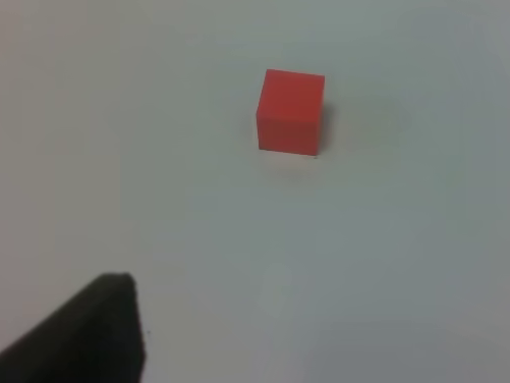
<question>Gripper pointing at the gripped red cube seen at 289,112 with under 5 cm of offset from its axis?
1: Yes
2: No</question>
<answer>2</answer>
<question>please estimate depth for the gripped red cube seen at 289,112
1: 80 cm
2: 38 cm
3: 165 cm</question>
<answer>2</answer>
